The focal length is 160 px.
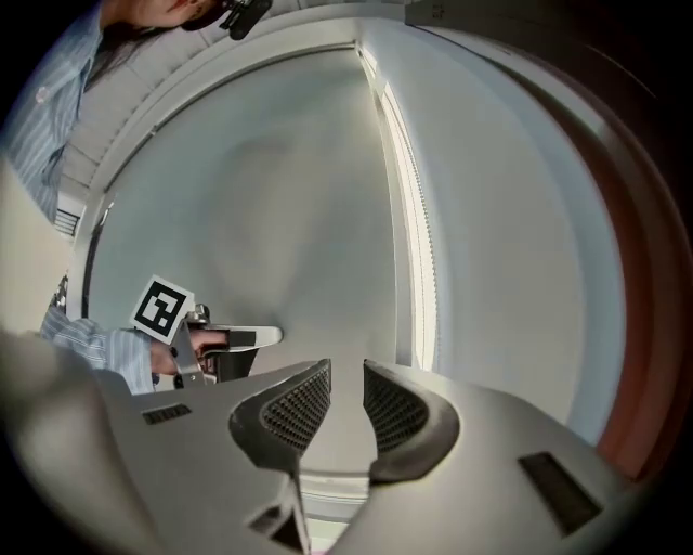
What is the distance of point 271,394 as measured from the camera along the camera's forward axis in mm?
56

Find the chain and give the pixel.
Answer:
(432, 260)

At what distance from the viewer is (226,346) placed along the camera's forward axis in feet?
0.54
